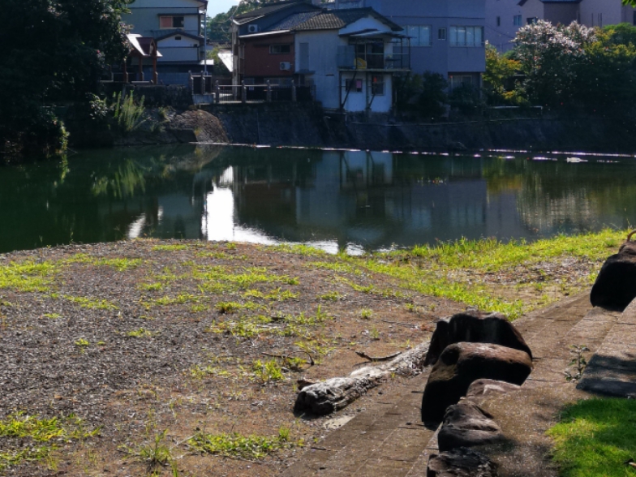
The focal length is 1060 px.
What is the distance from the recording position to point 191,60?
60546mm

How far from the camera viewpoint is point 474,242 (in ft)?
68.5

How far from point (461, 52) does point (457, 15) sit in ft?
6.00

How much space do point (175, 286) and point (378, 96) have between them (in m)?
40.8

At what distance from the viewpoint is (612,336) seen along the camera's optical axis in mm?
7030

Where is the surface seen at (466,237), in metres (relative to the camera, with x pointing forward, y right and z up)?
(22.37, 2.86, 0.06)

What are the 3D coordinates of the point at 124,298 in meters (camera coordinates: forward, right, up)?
(12.81, -2.35, -0.73)

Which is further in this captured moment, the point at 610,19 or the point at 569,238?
the point at 610,19

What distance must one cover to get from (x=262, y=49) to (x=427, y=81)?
9.59 metres

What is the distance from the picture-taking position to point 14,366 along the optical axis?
9.44 metres

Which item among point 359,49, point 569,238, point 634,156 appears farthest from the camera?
point 359,49

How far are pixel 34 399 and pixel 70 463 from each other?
1.58m

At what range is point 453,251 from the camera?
62.0 feet

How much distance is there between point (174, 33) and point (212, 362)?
52.5 meters

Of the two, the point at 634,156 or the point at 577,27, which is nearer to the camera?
the point at 634,156

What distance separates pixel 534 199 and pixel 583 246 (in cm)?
1215

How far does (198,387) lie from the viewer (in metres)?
8.86

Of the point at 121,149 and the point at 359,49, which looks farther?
the point at 359,49

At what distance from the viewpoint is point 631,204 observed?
1116 inches

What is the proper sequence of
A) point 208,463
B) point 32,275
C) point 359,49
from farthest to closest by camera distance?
point 359,49 > point 32,275 > point 208,463

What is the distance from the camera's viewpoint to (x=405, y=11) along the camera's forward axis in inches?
2116

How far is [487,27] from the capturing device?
6988 cm

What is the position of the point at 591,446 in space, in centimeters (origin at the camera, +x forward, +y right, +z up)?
(484, 111, -86)
